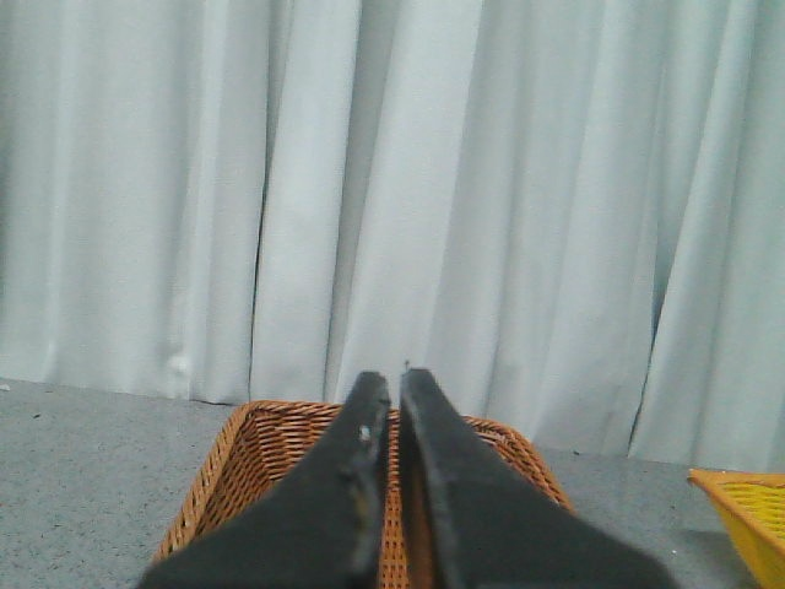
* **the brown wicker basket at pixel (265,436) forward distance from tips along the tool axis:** 32.7 centimetres
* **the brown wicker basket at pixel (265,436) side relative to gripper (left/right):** left
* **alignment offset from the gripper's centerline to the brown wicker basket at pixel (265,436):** 10.1 centimetres left / 23.4 centimetres down
